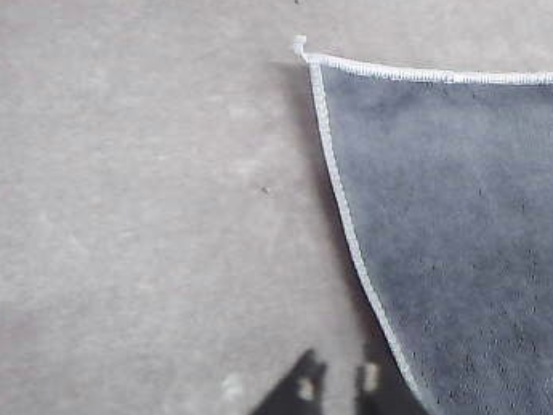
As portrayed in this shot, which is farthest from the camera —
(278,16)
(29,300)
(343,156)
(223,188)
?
(278,16)

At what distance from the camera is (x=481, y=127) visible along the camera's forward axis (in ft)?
1.371

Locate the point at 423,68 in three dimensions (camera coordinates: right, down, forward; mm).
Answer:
(88, -84, 429)

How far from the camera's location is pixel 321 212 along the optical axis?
0.352 meters

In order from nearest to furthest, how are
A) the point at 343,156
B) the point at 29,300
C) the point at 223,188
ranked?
the point at 29,300 < the point at 223,188 < the point at 343,156

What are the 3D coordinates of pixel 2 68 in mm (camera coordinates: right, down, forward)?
(-122, -63, 338)

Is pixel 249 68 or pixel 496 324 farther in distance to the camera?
pixel 249 68

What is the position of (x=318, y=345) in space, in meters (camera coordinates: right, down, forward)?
(0.018, 0.060, 0.315)

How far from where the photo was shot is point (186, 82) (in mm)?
367

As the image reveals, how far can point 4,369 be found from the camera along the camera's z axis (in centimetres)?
27.6

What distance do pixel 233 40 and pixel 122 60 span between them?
0.062 m

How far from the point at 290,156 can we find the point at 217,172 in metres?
0.040

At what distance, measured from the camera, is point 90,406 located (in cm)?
27.8

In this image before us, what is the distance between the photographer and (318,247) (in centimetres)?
34.1

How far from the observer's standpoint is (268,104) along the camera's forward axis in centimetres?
37.6

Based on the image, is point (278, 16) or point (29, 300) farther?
point (278, 16)

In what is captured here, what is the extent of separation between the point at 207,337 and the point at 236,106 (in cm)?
12.4

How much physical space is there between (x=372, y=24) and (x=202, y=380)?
0.796 ft

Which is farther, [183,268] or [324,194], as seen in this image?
[324,194]

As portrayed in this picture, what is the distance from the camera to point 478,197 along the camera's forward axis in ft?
1.272

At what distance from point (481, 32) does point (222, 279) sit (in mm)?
257

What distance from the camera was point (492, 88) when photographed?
1.438 ft

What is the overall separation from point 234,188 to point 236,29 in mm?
101
